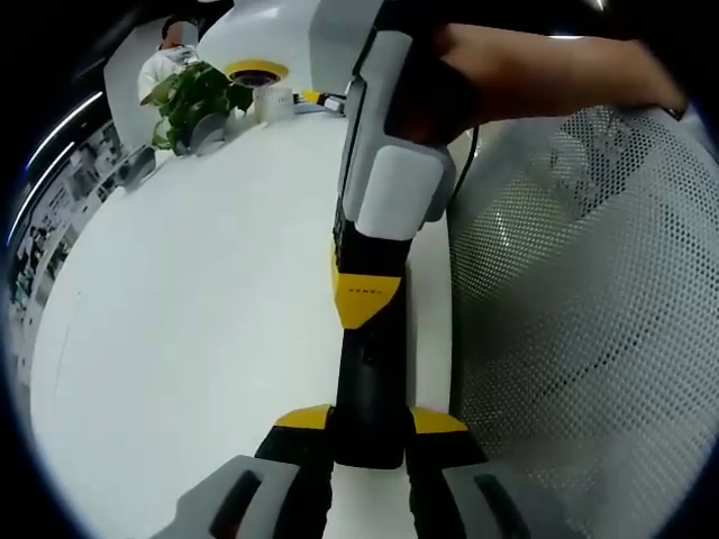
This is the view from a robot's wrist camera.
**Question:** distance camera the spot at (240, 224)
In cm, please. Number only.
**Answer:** 21.4

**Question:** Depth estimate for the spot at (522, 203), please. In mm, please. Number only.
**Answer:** 140

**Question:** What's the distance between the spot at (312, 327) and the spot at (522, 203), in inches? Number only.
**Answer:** 6.8

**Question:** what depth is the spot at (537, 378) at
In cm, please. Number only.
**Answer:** 10.0

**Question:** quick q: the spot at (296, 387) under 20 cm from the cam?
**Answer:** yes

